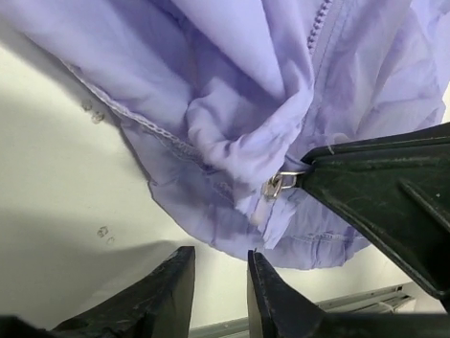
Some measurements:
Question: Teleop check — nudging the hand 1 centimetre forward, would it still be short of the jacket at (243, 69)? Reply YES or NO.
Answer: YES.

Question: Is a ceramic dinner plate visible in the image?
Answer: No, there is no ceramic dinner plate in view.

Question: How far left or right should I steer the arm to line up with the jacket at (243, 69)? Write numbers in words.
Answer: One centimetre right.

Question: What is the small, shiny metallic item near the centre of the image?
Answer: It is a zipper slider with its pull.

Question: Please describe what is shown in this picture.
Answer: A lavender garment with a zipper lies on a pale surface, with a dark gripper jaw at the zipper and two black fingertips at the lower edge of the view.

